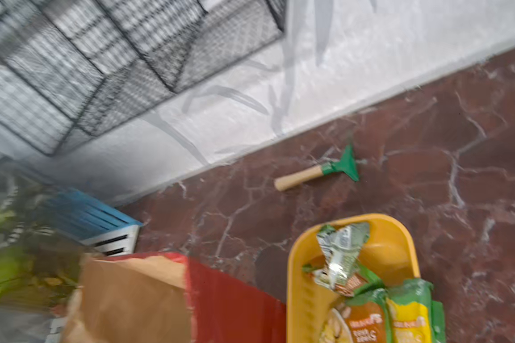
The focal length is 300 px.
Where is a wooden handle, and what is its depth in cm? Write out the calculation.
Position in the image: (289, 181)
Opposite edges: (275, 186), (321, 168)
Apparent size = sqrt((321 - 275)^2 + (186 - 168)^2) = 49 px
True size ≈ 8.9 cm
Distance from the camera = focal length * true size / apparent size = 300 * 8.9 / 49 = 54.5 cm
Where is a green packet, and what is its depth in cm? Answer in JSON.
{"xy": [354, 342], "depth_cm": 35.2}
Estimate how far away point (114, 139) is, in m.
0.663
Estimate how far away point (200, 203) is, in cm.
66.2
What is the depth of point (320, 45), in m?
0.502
